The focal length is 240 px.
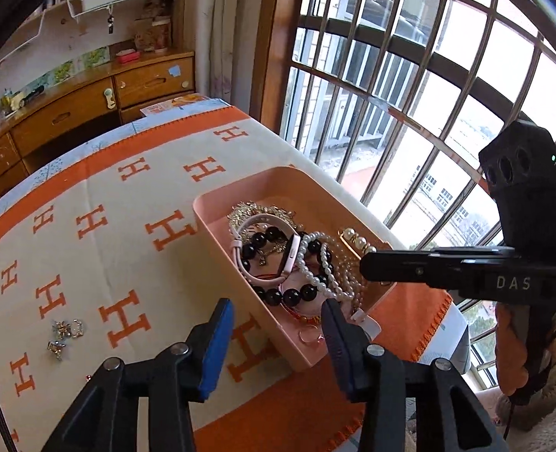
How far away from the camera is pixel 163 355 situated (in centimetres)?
6.7

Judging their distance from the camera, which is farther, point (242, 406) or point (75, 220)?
point (75, 220)

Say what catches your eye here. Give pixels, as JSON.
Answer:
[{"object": "barred window", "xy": [410, 81]}, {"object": "black bead bracelet", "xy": [276, 250]}, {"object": "pink tray", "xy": [214, 231]}]

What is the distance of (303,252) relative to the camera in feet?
0.697

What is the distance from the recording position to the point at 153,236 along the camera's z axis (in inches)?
9.14

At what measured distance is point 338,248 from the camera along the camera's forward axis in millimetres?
239

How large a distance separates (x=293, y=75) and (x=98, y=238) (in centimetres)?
83.0

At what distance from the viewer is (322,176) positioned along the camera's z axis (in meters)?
0.334

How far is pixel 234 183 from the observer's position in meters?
0.235

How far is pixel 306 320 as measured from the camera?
0.631 ft

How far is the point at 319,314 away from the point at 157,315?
0.477ft

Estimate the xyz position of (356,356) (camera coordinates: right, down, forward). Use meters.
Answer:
(0.028, 0.046, 0.072)

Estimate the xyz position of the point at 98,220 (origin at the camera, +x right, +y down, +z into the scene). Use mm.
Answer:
(-226, -13, 235)

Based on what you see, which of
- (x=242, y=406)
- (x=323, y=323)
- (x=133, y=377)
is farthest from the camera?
(x=242, y=406)

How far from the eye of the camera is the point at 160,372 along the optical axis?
5.9 cm

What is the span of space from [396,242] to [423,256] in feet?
0.545

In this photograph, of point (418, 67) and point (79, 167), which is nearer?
point (79, 167)

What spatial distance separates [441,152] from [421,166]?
0.071m
